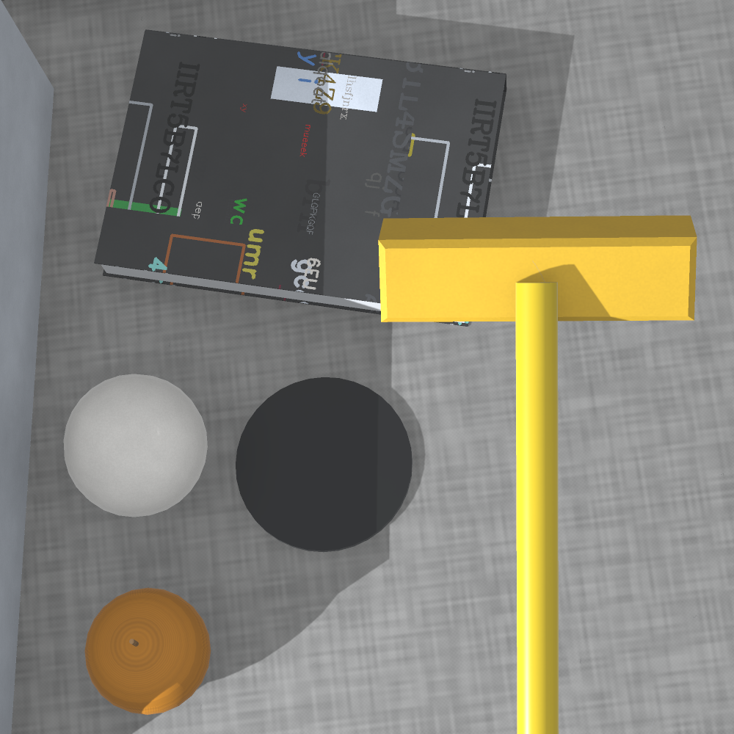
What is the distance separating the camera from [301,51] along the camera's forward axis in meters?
1.00

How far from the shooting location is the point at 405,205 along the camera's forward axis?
3.198 ft

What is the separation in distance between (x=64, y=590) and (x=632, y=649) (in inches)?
11.58

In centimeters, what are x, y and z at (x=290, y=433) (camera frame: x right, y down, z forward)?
(-4.0, 3.5, 96.5)

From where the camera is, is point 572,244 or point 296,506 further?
point 296,506

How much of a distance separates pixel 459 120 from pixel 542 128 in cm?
5.0

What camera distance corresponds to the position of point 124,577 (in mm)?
956

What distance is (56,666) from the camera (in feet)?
3.10

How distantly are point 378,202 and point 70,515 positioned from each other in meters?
0.23

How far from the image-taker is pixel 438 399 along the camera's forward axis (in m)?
0.97

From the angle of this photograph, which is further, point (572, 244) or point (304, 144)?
point (304, 144)

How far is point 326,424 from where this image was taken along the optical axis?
37.98 inches

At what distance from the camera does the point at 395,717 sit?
925mm

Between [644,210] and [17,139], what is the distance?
334mm

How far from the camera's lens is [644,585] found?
3.060ft

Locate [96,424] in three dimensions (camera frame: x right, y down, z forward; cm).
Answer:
(-13.3, 2.8, 90.6)
